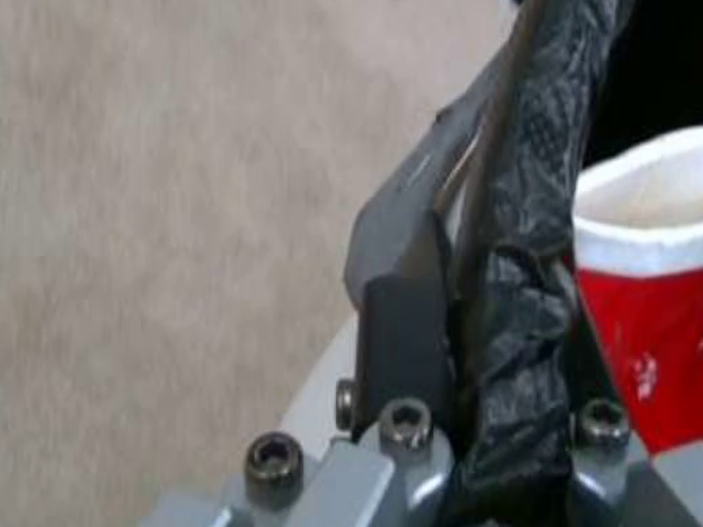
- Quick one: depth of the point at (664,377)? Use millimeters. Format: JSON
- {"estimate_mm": 130}
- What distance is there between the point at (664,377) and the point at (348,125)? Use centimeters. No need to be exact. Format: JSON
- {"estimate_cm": 76}
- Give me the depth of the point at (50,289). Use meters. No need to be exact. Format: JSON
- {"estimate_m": 0.55}
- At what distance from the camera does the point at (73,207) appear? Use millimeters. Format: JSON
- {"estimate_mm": 589}
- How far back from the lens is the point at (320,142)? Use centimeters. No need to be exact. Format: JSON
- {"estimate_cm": 82}
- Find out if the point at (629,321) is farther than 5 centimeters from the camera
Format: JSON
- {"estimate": true}
